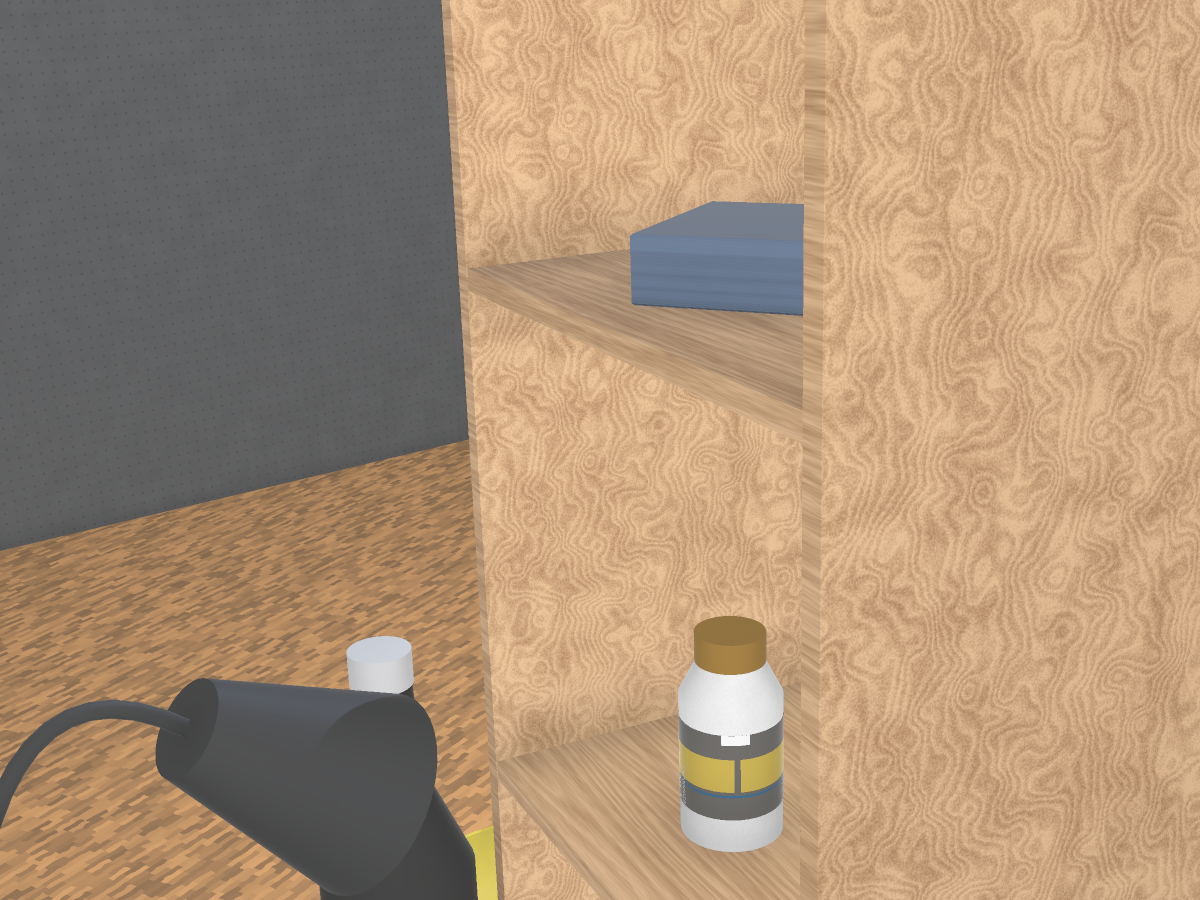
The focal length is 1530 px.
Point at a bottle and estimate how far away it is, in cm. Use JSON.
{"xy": [731, 739], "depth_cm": 62.5}
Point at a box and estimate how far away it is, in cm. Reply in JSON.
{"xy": [722, 259], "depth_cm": 54.8}
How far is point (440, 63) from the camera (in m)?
3.91
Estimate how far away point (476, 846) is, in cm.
103.8
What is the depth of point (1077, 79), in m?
0.43
